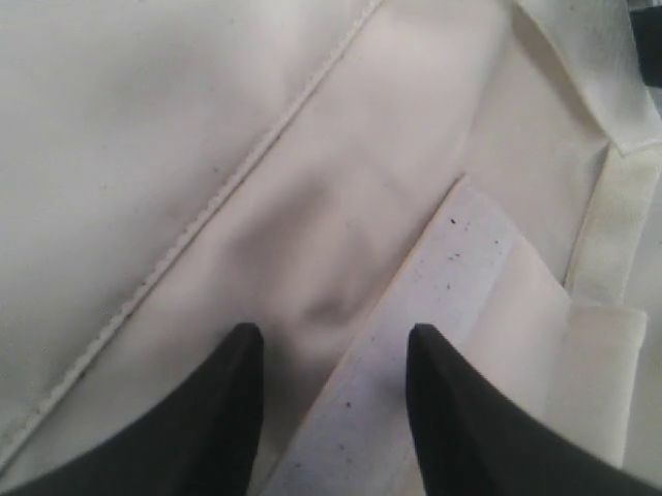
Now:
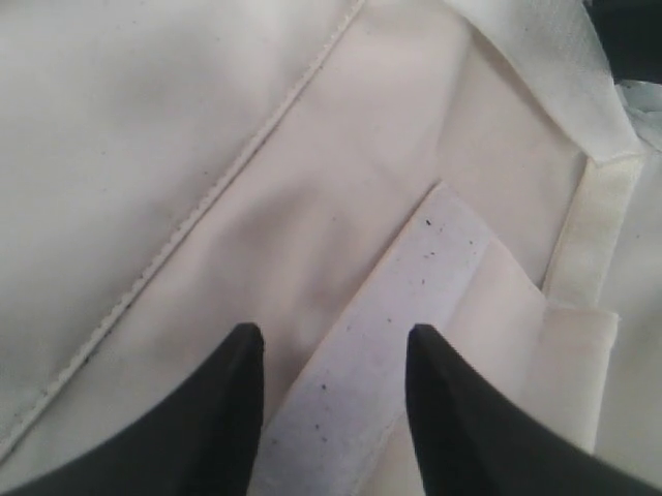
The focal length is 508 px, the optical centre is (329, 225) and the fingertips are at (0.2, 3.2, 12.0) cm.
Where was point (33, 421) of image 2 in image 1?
[24, 441]
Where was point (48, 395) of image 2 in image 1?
[40, 413]
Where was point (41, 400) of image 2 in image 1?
[33, 418]
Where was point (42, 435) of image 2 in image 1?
[34, 456]
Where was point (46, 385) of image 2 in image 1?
[37, 403]
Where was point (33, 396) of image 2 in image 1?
[24, 414]
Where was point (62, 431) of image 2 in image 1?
[54, 451]
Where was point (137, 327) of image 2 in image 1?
[139, 337]
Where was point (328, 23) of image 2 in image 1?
[352, 7]
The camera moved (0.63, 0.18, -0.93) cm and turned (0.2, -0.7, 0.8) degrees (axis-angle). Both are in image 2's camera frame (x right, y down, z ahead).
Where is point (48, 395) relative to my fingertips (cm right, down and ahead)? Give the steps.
Same point in image 1: (40, 413)
Lens distortion: small
Without the rotation = (40, 413) rotated by (-0.2, 0.7, -0.8) degrees = (50, 418)
Shift in y = 418 - 395 = 23 px
Pixels from centre = 418 - 225 = 193 px
Depth = (focal length · move down - pixels from centre · move ahead) / shift = (508 · 0.18 - 193 · (-0.93)) / 23 = (91.44 - (-179.49)) / 23 = 270.93 / 23 = 11.8 cm
Right of the camera = (x - centre x) · depth / focal length = (48 - 329) · 11.8 / 508 = -6.5 cm
Down from the camera = (y - centre y) · depth / focal length = (395 - 225) · 11.8 / 508 = 3.9 cm
From the fingertips = (right, down, depth) - fingertips = (-6.5, 3.9, 11.8) - (0.2, 3.2, 12.0) = (-6.7, 0.7, -0.2) cm
Would closing now pinch that exact spot? no
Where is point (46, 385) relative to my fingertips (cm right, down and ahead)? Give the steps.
Same point in image 1: (37, 403)
Lens distortion: small
Without the rotation = (37, 403) rotated by (-0.2, 0.7, -0.8) degrees = (47, 408)
Shift in y = 408 - 385 = 23 px
Pixels from centre = 408 - 225 = 183 px
Depth = (focal length · move down - pixels from centre · move ahead) / shift = (508 · 0.18 - 183 · (-0.93)) / 23 = (91.44 - (-170.19)) / 23 = 261.63 / 23 = 11.4 cm
Right of the camera = (x - centre x) · depth / focal length = (46 - 329) · 11.4 / 508 = -6.4 cm
Down from the camera = (y - centre y) · depth / focal length = (385 - 225) · 11.4 / 508 = 3.6 cm
From the fingertips = (right, down, depth) - fingertips = (-6.4, 3.6, 11.4) - (0.2, 3.2, 12.0) = (-6.6, 0.4, -0.6) cm
Would closing now pinch that exact spot? no
